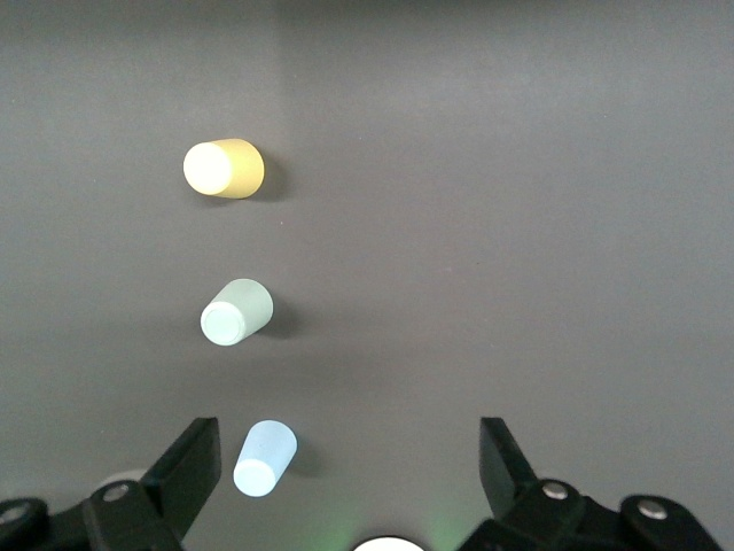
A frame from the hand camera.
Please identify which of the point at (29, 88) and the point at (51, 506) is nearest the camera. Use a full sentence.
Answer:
The nearer to the camera, of the point at (29, 88) and the point at (51, 506), is the point at (29, 88).
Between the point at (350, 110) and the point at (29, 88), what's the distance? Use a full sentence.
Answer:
Measured in 3D, the distance from the point at (350, 110) to the point at (29, 88) is 417mm.
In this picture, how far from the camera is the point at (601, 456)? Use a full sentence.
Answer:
Looking through the camera, the point at (601, 456) is about 638mm away.
